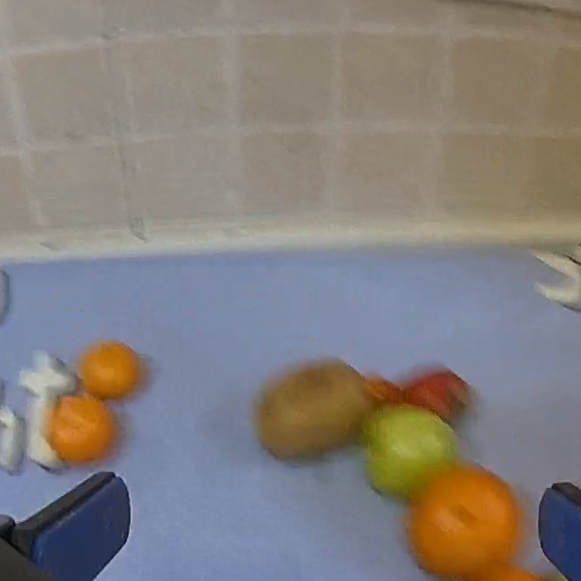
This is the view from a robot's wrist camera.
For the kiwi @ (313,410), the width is sixty-eight millimetres.
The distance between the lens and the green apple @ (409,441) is three hundred forty-two millimetres.
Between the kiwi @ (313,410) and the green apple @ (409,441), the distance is fifty-seven millimetres.
